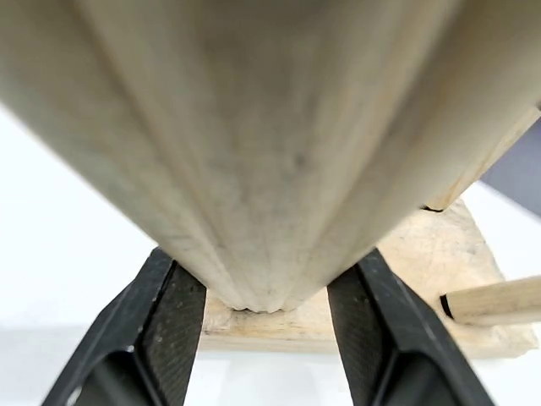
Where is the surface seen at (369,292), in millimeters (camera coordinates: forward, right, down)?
(61, 24, 17)

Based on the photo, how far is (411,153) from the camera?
0.041 meters

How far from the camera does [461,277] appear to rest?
16.0 cm

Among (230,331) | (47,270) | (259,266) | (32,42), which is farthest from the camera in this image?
(47,270)

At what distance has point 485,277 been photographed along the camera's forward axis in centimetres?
16.4

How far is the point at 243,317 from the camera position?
108mm

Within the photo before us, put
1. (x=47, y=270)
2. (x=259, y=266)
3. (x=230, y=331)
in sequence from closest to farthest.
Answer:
1. (x=259, y=266)
2. (x=230, y=331)
3. (x=47, y=270)

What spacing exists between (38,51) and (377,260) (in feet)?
0.246

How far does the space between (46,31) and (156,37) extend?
0.52 inches

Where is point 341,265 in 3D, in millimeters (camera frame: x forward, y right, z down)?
(67, 19, 12)

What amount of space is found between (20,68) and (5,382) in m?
0.161

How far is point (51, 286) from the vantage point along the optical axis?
0.147 m

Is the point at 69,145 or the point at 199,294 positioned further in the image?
the point at 199,294

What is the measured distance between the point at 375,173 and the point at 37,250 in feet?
0.643

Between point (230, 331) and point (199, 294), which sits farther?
point (230, 331)

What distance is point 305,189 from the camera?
0.045m

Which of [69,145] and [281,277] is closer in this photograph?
[69,145]

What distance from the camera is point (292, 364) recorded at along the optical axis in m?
0.138

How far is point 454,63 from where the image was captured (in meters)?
0.032

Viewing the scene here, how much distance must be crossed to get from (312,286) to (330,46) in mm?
62

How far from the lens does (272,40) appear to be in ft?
0.097

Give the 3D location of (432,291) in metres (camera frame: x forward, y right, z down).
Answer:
(0.151, 0.097, 0.042)

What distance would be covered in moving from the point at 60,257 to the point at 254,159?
0.173 metres
